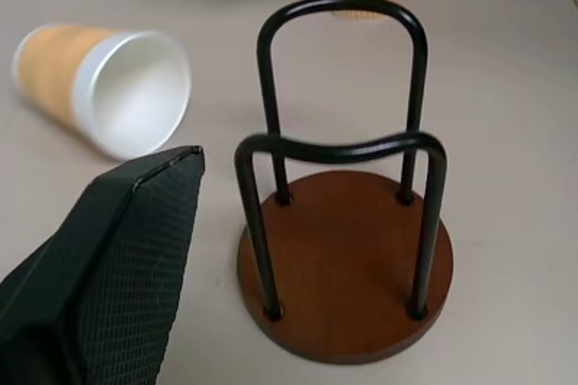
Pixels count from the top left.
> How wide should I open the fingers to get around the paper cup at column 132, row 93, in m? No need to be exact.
0.06
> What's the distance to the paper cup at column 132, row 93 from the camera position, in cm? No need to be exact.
33
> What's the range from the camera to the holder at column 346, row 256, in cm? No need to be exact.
26
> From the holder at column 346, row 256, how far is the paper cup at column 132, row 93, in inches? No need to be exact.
6
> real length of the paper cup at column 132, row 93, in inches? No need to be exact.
4
